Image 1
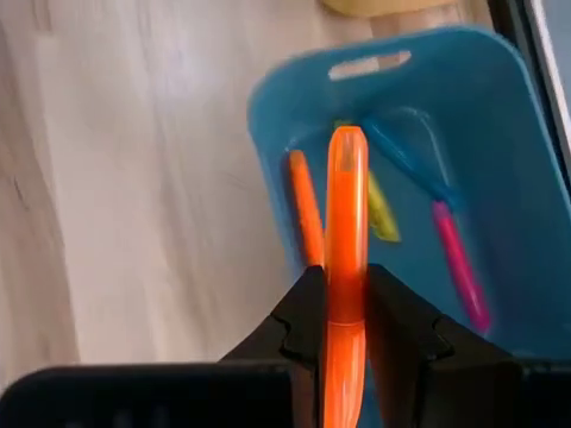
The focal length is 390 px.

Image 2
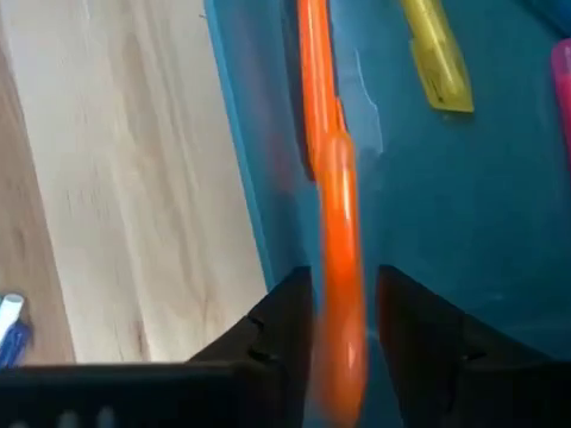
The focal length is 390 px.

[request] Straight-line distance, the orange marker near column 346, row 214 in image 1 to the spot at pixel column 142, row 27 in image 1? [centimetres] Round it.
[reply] 23 cm
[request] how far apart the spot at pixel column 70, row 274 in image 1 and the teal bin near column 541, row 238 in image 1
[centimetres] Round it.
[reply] 28 cm
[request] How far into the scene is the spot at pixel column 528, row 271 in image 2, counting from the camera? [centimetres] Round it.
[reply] 14 cm
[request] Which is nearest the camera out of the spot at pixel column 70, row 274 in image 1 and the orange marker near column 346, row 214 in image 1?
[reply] the orange marker near column 346, row 214 in image 1
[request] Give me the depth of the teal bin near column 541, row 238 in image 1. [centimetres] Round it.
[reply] 20 cm
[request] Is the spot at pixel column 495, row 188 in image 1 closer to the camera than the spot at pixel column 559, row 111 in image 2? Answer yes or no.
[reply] no
